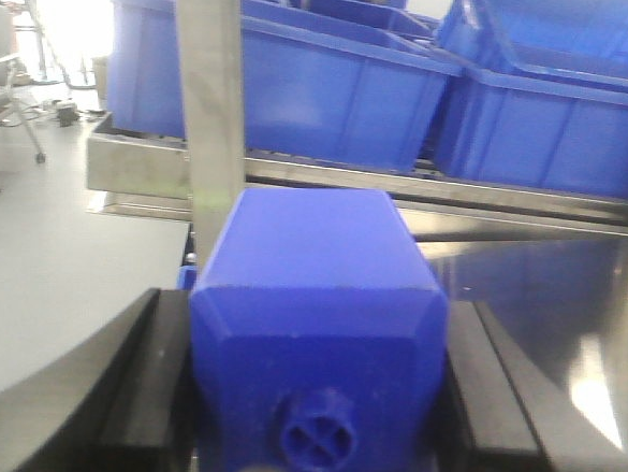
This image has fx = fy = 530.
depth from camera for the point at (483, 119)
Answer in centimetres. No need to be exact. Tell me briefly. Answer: The depth of the point at (483, 119) is 72 centimetres.
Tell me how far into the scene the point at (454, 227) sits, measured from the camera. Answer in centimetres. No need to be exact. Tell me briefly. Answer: The depth of the point at (454, 227) is 72 centimetres.
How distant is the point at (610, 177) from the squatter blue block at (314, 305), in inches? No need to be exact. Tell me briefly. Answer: distance from the squatter blue block at (314, 305) to the point at (610, 177) is roughly 33 inches
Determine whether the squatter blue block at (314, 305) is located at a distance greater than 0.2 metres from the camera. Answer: Nope
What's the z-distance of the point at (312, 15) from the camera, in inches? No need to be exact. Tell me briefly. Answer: The estimated depth of the point at (312, 15) from the camera is 35 inches.
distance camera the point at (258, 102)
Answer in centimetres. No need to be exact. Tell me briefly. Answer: From the viewpoint of this photo, the point at (258, 102) is 70 centimetres away.
